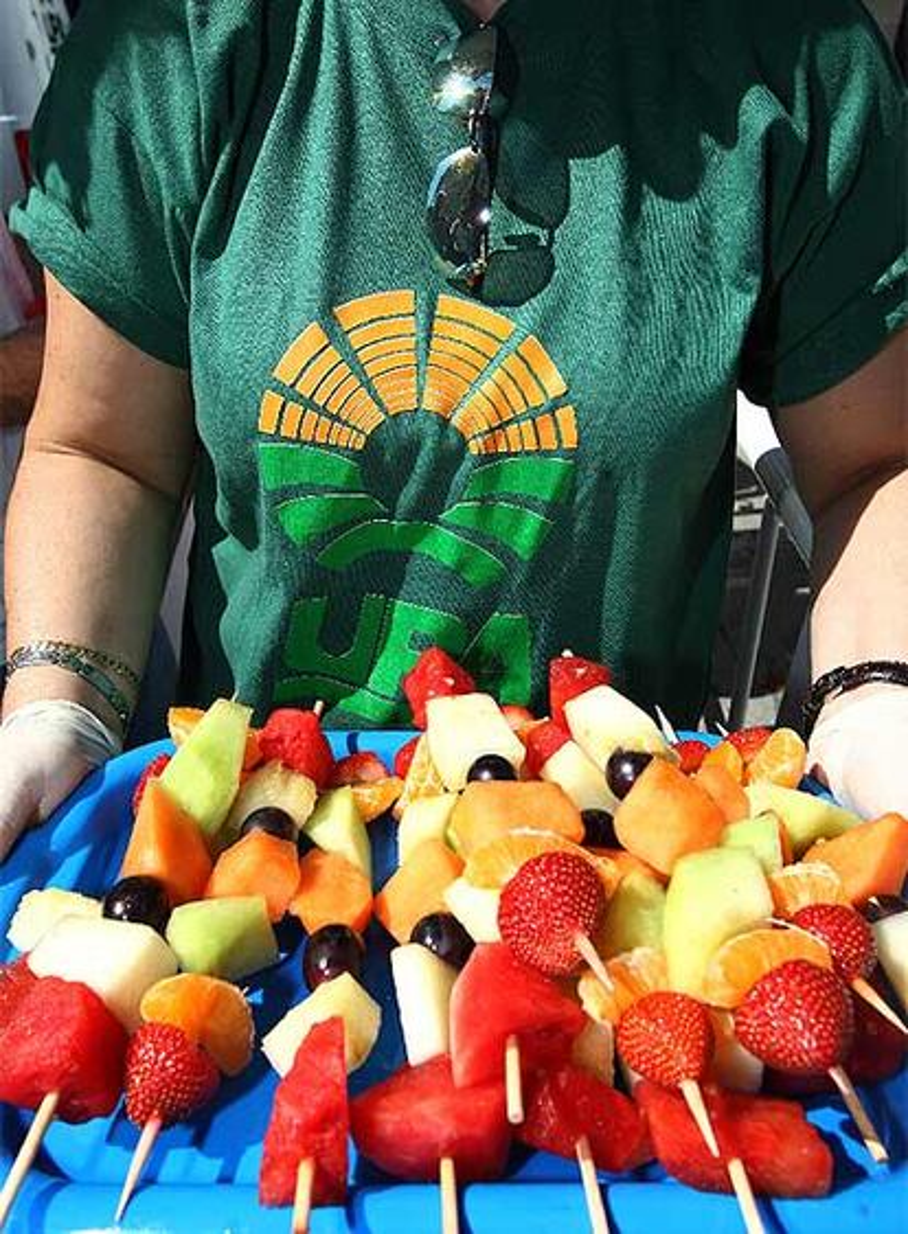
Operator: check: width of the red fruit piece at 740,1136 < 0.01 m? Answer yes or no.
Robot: no
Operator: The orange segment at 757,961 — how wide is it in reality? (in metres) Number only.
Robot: 0.018
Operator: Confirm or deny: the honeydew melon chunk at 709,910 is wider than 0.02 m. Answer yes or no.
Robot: yes
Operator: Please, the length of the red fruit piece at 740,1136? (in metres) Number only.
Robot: 0.074
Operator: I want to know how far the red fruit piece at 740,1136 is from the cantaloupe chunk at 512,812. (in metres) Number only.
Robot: 0.170
